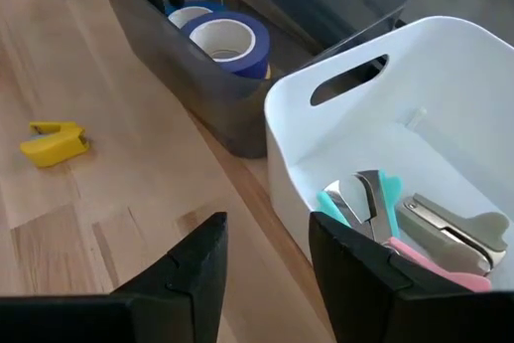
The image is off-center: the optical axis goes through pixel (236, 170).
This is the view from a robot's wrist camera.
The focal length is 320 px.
### Locate the purple tape roll relative to the gripper fingertips. Express the answer as x, y, z in m on the camera axes x right, y up, z backward.
[-0.020, 0.113, -0.119]

### Can you work out the 3D position of the yellow stapler relative to the camera? Please use x right, y up, z backward and give the numbers in m.
[-0.122, 0.018, -0.211]

